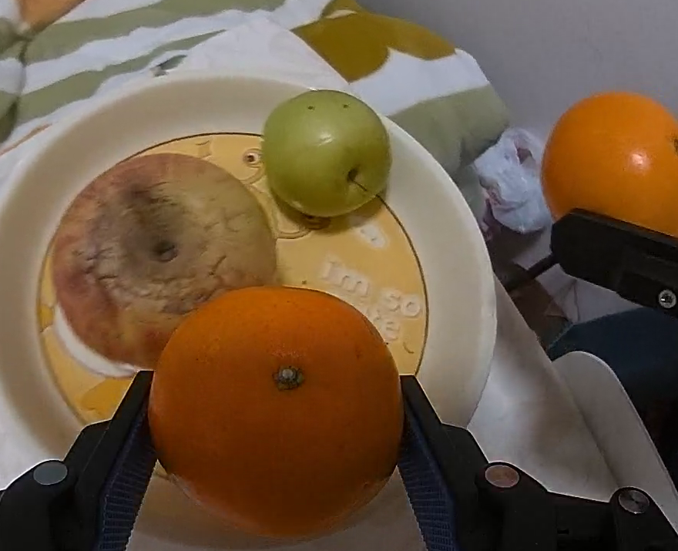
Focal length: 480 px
* **the surface at (398, 229) depth value:** 0.218 meters
* **range to the surface at (88, 17):** 0.535 meters
* **the surface at (188, 413) camera range:** 0.083 meters
* **camera depth of the surface at (586, 310):** 0.711 meters
